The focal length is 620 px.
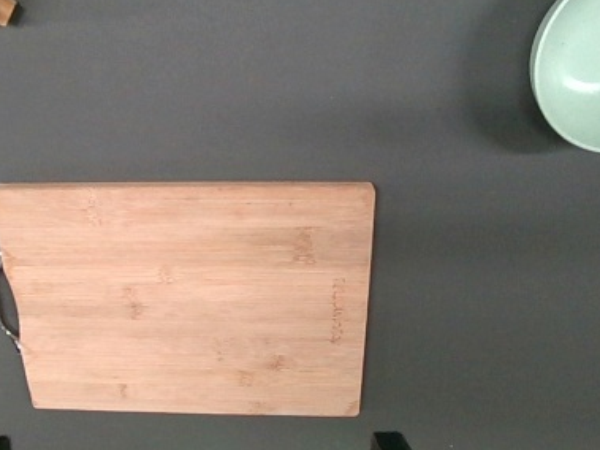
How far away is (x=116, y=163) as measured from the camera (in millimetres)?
512

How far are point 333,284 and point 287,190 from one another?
0.096 metres

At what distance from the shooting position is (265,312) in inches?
21.96

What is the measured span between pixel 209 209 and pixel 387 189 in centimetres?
15.0

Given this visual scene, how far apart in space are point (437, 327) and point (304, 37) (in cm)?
28.8

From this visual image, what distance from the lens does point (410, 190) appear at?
53.0 centimetres

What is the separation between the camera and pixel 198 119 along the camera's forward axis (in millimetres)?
500

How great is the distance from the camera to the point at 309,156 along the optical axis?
20.26 inches

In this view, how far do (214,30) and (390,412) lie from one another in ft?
1.309

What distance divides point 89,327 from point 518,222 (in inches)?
15.59

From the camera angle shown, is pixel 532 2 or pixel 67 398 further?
pixel 67 398

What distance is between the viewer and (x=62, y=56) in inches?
18.73

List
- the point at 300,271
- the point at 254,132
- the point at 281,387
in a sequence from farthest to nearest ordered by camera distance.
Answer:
the point at 281,387 → the point at 300,271 → the point at 254,132

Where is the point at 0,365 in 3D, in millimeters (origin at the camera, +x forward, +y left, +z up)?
(587, 302, -142)

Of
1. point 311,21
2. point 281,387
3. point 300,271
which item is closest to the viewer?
point 311,21

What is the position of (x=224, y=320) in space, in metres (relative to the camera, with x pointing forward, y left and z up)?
(0.561, 0.071, -0.088)

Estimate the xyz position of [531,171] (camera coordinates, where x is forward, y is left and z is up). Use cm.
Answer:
(52.7, -18.8, 4.3)

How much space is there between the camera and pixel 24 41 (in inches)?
18.51

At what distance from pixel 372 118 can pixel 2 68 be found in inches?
11.92

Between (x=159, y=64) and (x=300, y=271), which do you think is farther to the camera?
(x=300, y=271)

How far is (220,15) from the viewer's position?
0.469m

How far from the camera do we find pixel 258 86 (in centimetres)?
49.1

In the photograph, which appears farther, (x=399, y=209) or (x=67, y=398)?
(x=67, y=398)
